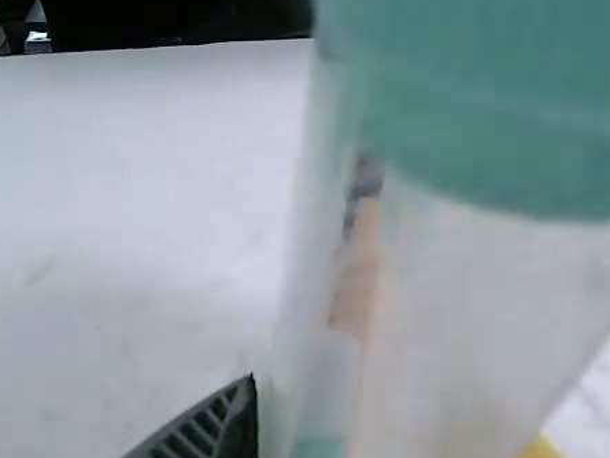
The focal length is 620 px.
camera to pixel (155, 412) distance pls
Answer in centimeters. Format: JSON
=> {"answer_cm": 24.4}
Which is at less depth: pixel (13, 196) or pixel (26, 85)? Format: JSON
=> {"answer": "pixel (13, 196)"}
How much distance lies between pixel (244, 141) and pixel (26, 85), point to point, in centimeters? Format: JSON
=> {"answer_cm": 14.6}
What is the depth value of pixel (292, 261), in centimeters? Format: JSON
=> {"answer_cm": 29.9}
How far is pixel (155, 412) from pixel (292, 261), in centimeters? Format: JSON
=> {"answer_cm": 9.6}
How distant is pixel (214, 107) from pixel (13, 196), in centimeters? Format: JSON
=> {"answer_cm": 13.2}
